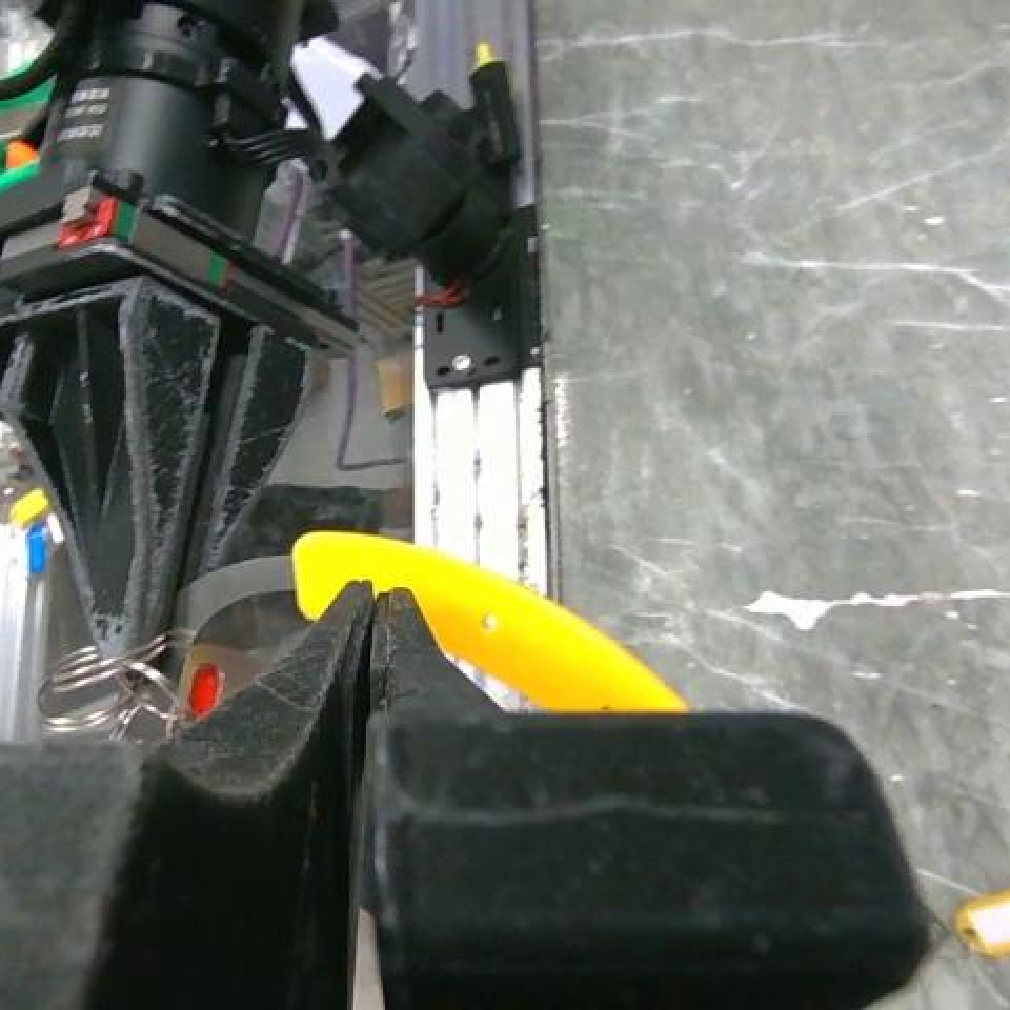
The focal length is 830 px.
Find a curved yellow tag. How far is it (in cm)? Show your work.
Pixel: (487, 619)
Opposite edges: (476, 665), (507, 580)
Size in the image = √((507 - 476)² + (665 - 580)²) = 90 px
Actual size ≈ 1.6 cm
Depth = focal length × actual size / size in the image = 830 × 1.6 / 90 = 14.8 cm
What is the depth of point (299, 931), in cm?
6.2
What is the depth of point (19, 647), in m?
0.745
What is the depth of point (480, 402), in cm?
54.0
